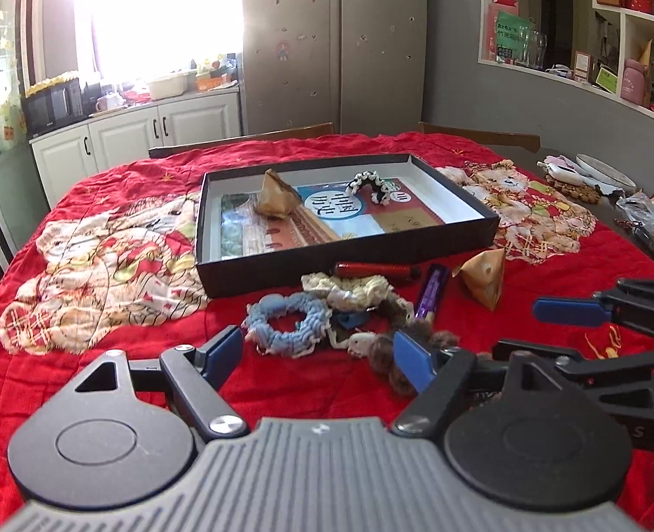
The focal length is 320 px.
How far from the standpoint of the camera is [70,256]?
1.037ft

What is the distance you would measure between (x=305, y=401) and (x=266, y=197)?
0.235m

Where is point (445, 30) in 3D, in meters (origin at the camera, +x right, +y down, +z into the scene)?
(0.605, -1.168, 1.207)

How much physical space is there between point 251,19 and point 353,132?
73.6 centimetres

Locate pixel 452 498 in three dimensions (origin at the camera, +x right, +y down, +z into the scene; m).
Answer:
(0.021, 0.038, 0.039)

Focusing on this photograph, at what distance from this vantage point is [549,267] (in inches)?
12.17

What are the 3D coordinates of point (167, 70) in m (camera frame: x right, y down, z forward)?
(-1.038, -1.261, 1.617)

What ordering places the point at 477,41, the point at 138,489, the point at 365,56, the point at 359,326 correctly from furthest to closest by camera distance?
the point at 365,56 → the point at 477,41 → the point at 359,326 → the point at 138,489

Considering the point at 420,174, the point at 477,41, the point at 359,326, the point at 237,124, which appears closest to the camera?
the point at 359,326

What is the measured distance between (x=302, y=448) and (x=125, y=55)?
2.423 metres

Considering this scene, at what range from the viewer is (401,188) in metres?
0.448

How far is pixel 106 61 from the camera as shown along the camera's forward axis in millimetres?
1440

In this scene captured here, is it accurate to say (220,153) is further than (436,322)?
Yes

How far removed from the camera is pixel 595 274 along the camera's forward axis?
30.0cm

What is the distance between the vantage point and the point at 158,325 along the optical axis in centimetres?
24.7

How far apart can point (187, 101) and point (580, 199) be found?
5.802 feet

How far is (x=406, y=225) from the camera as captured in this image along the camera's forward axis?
0.370 m

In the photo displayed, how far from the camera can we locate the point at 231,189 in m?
0.425

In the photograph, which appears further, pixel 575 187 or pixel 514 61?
pixel 514 61

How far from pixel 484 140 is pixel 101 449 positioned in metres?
1.079

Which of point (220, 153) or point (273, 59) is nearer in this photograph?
point (220, 153)

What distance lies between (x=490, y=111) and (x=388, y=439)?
1.488 metres

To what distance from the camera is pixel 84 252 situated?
0.327 metres
